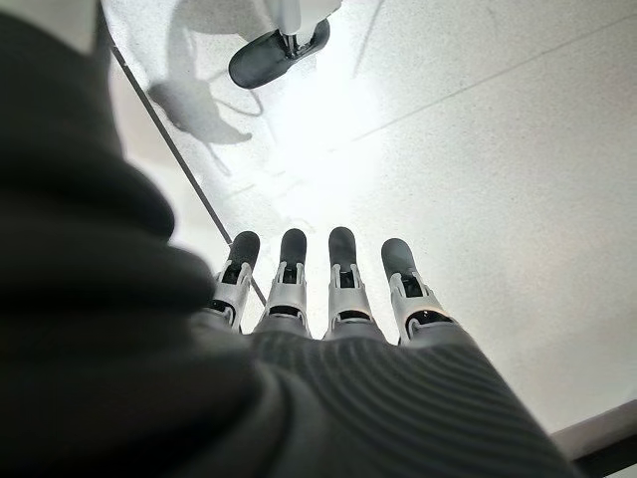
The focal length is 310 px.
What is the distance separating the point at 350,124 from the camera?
573 mm

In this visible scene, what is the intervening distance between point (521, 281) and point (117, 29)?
91.3 cm

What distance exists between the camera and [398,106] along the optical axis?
572 mm

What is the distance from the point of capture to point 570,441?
2.816 ft

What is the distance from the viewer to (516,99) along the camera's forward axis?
591 mm

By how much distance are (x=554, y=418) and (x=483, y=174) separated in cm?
70.7

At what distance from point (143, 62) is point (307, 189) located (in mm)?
344

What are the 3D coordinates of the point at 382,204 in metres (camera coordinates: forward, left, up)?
(0.622, -0.170, 0.032)

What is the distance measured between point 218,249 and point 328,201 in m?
0.23

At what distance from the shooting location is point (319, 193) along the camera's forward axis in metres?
0.60

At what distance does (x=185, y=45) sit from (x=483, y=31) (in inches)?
19.84

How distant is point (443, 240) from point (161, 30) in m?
0.64

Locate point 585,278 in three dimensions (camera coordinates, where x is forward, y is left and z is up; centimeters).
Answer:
(72.1, -64.9, -13.1)

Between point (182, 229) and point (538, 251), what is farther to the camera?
point (538, 251)

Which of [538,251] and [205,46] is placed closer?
[205,46]

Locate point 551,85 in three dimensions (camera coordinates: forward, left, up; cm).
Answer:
(59.0, -46.8, 25.0)

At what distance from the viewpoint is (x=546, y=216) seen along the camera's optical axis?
66.8cm

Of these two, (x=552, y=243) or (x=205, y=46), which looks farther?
(x=552, y=243)

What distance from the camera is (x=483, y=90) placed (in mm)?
580

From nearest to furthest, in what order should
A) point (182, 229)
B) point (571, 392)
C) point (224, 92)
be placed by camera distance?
point (182, 229), point (224, 92), point (571, 392)

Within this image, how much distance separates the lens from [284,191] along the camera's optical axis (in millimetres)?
597

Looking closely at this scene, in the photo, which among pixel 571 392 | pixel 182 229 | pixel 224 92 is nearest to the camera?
pixel 182 229

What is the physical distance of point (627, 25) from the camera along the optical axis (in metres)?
0.57
